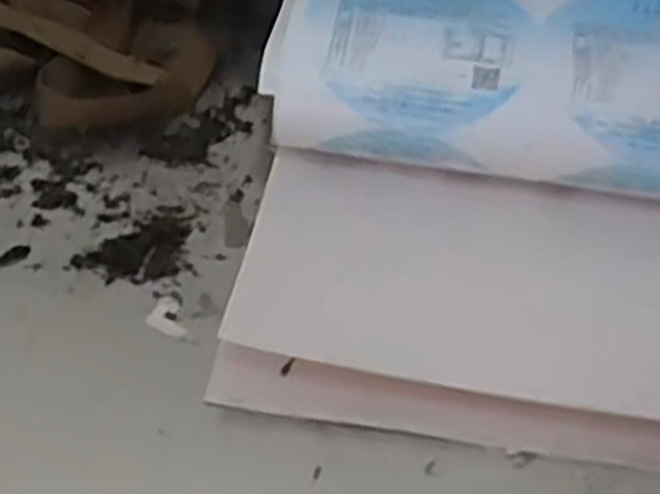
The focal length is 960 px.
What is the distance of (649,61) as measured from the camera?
635 mm

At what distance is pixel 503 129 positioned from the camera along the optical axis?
61.3 centimetres

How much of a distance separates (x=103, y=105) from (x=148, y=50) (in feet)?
0.411

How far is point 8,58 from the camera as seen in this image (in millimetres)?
685

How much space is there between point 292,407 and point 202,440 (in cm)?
4.9

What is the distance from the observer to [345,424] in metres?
0.499

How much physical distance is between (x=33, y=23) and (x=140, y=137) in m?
0.126

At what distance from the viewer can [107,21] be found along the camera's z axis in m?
0.751

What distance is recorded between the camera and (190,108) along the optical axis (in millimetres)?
698

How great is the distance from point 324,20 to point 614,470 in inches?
13.30

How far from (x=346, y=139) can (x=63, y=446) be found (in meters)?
0.272

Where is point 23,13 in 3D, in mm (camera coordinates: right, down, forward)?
(-226, -172, 703)

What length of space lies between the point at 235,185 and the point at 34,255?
139mm

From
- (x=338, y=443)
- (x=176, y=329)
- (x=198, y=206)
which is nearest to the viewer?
(x=338, y=443)

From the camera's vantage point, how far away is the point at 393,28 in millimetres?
635

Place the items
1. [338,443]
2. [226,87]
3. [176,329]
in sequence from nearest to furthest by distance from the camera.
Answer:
[338,443]
[176,329]
[226,87]

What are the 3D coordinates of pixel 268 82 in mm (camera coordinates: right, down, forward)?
(-42, -111, 643)

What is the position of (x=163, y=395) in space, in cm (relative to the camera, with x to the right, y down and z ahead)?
(-8.8, 7.8, 50.9)

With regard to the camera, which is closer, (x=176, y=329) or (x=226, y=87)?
(x=176, y=329)

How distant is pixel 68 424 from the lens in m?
0.493

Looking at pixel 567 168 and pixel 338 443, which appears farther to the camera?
pixel 567 168

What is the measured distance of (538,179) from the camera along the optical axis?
64.1cm
